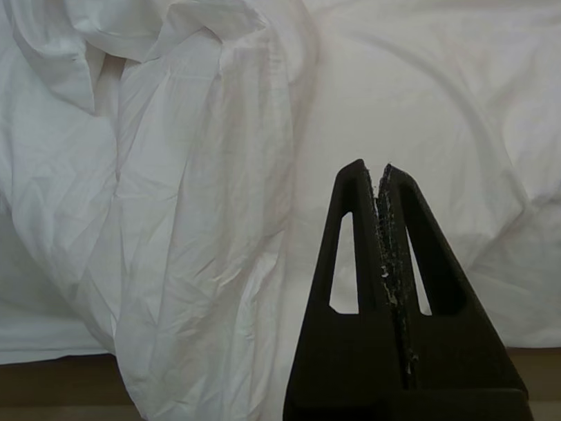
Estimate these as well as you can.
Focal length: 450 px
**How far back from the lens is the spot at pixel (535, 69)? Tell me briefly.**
The estimated depth of the spot at pixel (535, 69) from the camera is 15.2 inches.

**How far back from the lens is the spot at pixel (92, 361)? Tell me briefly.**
The estimated depth of the spot at pixel (92, 361) from the camera is 36.3 inches.

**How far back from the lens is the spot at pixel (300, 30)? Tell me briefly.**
The estimated depth of the spot at pixel (300, 30) from the camera is 13.6 inches.

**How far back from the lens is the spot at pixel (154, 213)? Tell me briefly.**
The estimated depth of the spot at pixel (154, 213) from the camera is 13.4 inches.

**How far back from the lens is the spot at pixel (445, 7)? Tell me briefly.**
The estimated depth of the spot at pixel (445, 7) from the camera is 16.6 inches.

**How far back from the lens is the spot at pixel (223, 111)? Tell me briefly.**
The estimated depth of the spot at pixel (223, 111) from the camera is 12.1 inches.

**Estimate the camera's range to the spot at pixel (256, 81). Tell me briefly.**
The range from the camera to the spot at pixel (256, 81) is 12.1 inches.

